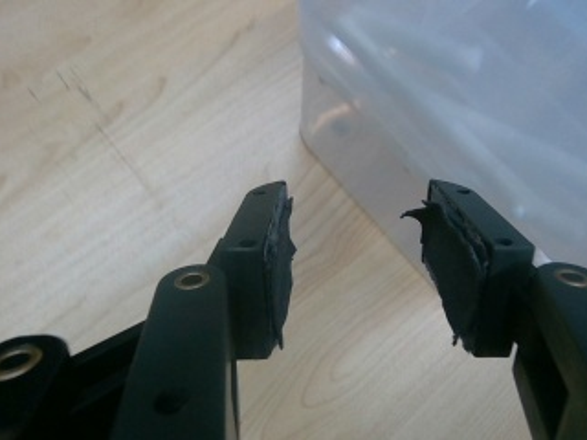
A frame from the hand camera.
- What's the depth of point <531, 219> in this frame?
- Around 5.3 in
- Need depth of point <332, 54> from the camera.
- Around 6.8 in
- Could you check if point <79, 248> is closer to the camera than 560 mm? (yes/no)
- Yes
